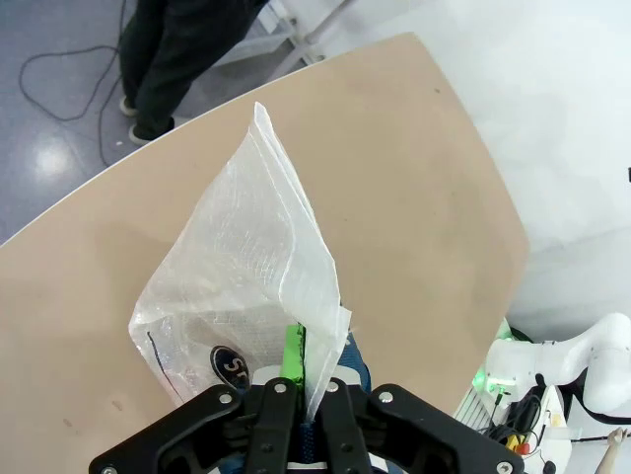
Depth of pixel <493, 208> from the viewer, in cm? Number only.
71

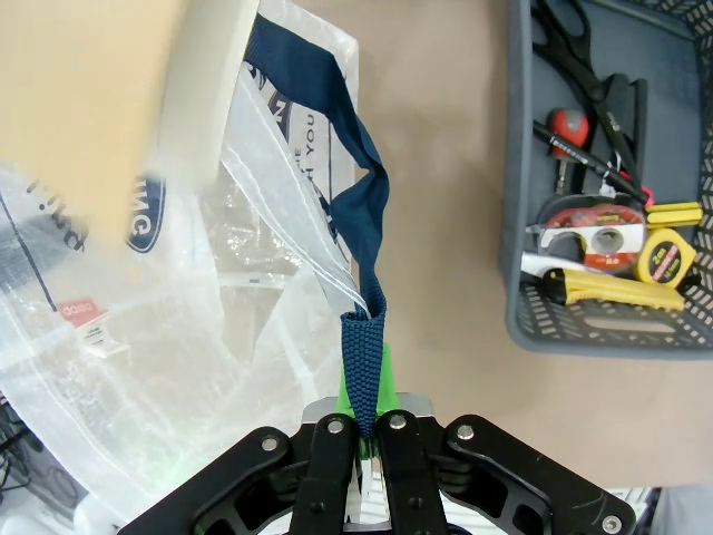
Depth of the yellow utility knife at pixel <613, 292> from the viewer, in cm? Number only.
30

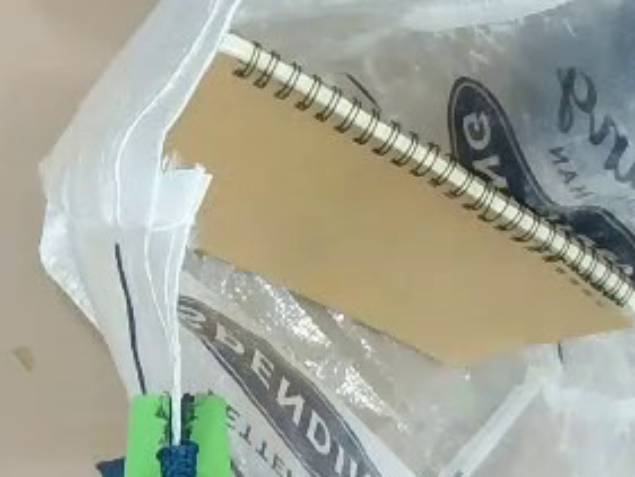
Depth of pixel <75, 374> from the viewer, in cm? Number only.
39

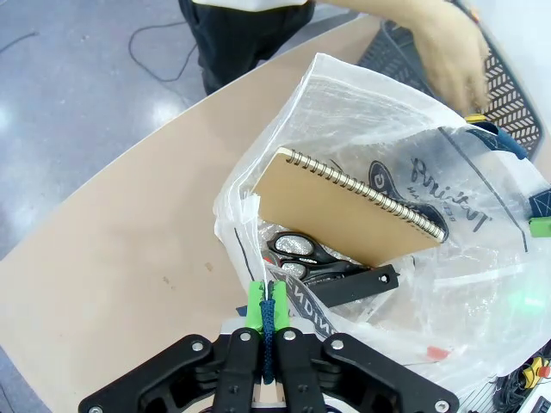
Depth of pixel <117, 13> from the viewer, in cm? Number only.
122

